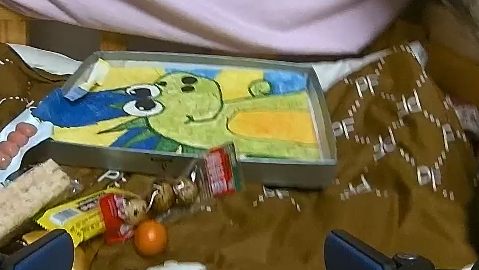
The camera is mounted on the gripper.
If this photo were rotated a full 360 degrees, would the orange ball @ (151,238) end up to the left or right of the yellow packet @ (75,217)? Answer in JSON.

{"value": "right"}

Which way, left or right, should the view swing so the shot moves off the yellow packet @ (75,217) and onto the orange ball @ (151,238)? Answer in JSON.

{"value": "right"}

To push the metal tray @ (323,112) off the nearer of the photo's left and right edges, which side of it do I poke, left or right? Answer in JSON.

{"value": "left"}

